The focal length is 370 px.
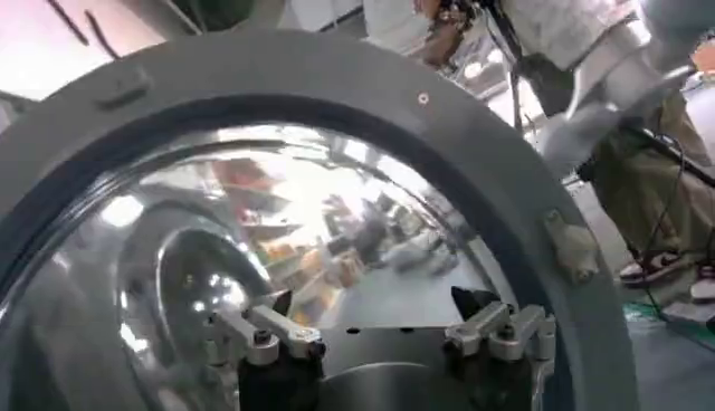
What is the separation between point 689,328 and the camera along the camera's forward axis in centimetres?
92.5

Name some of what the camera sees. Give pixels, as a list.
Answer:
- door [336,77]

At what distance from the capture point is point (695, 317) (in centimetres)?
94.2

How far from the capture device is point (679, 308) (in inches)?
39.77
